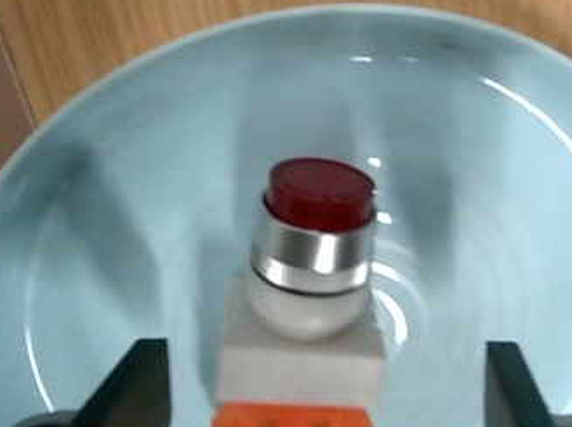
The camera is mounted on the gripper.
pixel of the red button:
(303, 320)
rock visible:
False.
